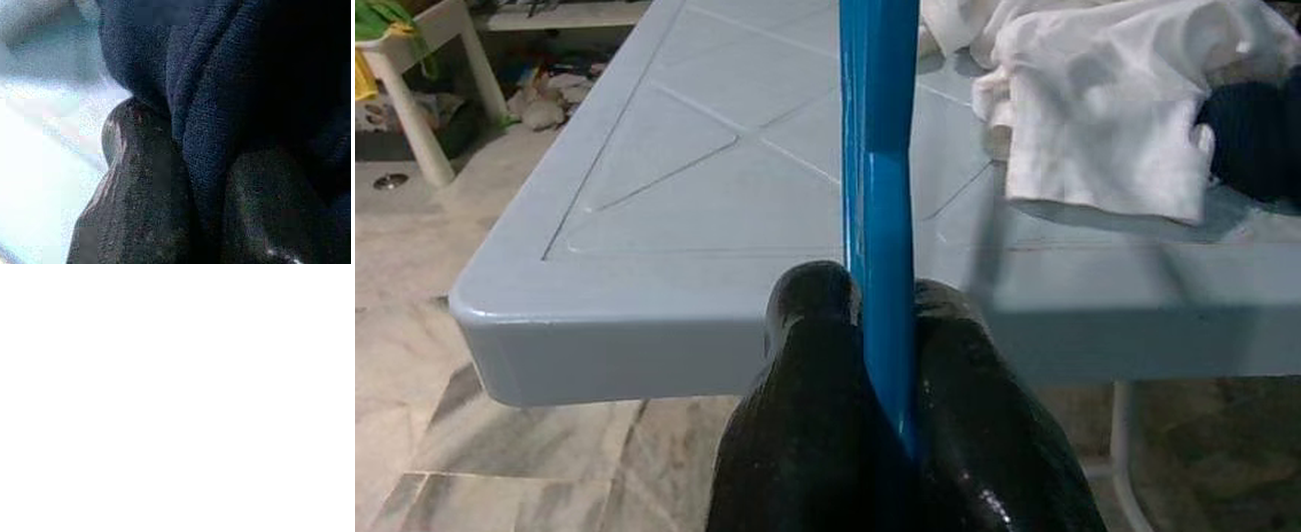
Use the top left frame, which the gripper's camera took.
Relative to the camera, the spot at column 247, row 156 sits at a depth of 6.9 centimeters.
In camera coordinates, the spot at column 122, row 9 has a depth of 8.1 centimeters.
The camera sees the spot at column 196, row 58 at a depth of 6.6 centimeters.
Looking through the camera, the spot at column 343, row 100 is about 8.6 centimeters away.
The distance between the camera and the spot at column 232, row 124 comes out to 6.8 centimeters.
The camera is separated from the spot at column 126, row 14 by 8.1 centimeters.
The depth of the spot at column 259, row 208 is 6.2 centimeters.
